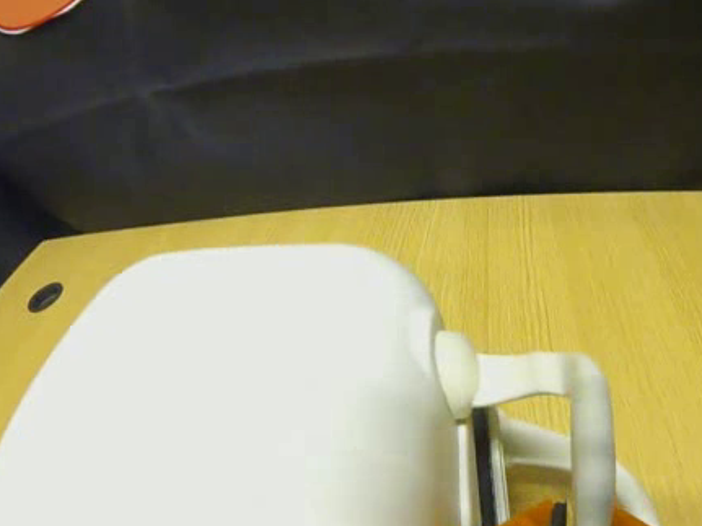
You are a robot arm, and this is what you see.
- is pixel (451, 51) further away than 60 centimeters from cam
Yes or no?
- no
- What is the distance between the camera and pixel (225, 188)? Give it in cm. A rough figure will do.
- 55 centimeters
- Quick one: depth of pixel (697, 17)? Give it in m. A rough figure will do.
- 0.33 meters
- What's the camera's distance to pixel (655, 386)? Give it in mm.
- 264 millimeters
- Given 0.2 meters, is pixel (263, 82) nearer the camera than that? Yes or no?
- no
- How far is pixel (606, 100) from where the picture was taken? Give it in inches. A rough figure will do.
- 16 inches
